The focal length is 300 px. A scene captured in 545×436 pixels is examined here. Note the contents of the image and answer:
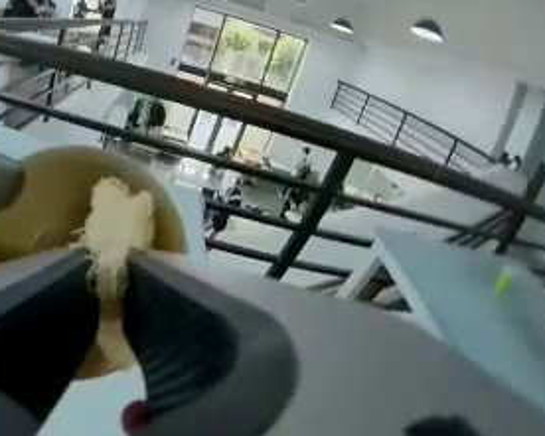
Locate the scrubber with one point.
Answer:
(115, 225)

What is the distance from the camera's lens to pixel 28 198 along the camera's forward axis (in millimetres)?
121

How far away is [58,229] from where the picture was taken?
0.429ft

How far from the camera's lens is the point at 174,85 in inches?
32.01

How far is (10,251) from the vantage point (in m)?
0.122

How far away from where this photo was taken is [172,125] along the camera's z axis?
730.1cm

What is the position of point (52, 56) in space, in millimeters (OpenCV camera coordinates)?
(-627, -463, 628)

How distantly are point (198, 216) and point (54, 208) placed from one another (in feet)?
2.131

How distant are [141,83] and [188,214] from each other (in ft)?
1.378

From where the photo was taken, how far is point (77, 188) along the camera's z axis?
130 mm

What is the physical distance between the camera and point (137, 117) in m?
6.568

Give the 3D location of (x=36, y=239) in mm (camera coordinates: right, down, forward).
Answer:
(-116, 20, 127)

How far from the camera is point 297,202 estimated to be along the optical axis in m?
7.102
